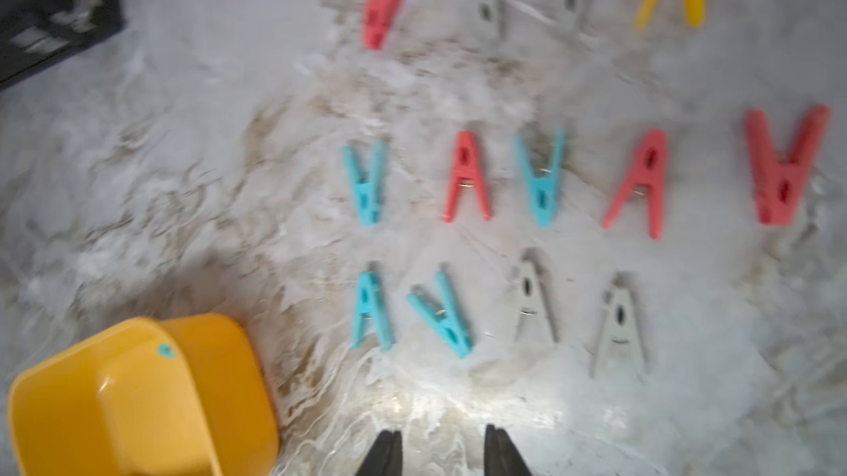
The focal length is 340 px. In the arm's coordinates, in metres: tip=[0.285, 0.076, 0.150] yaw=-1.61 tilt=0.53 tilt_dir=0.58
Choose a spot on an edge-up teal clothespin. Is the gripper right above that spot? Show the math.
Edge-up teal clothespin: pixel (369, 290)
Where the gripper would land: (512, 328)
Gap right in the picture: about -0.101 m
Gap up in the picture: about 0.020 m
Picture right, in the arm's axes = (cos(yaw), sin(yaw)) = (cos(-1.61), sin(-1.61)) = (-0.039, -0.999)
Picture up, in the arm's axes = (-sin(yaw), cos(yaw)) = (0.999, -0.039)
Move = gap right * picture right + gap up * picture up = -0.101 * (-0.039, -0.999) + 0.020 * (0.999, -0.039) = (0.024, 0.100) m
New position = tip + move = (0.285, 0.076) + (0.024, 0.100) = (0.309, 0.176) m
Length of the move = sqrt(0.024^2 + 0.100^2) = 0.103 m
Lined up (within 0.02 m)? 0.103 >= 0.02, so no
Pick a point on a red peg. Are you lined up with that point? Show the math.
Red peg: pixel (648, 169)
Where the gripper would land: (512, 328)
Gap right in the picture: about 0.074 m
Gap up in the picture: about 0.092 m
Picture right, in the arm's axes = (cos(yaw), sin(yaw)) = (cos(-1.61), sin(-1.61)) = (-0.039, -0.999)
Picture up, in the arm's axes = (-sin(yaw), cos(yaw)) = (0.999, -0.039)
Move = gap right * picture right + gap up * picture up = 0.074 * (-0.039, -0.999) + 0.092 * (0.999, -0.039) = (0.089, -0.078) m
New position = tip + move = (0.285, 0.076) + (0.089, -0.078) = (0.374, -0.002) m
Length of the move = sqrt(0.089^2 + (-0.078)^2) = 0.118 m
Lined up (within 0.02 m)? 0.118 >= 0.02, so no
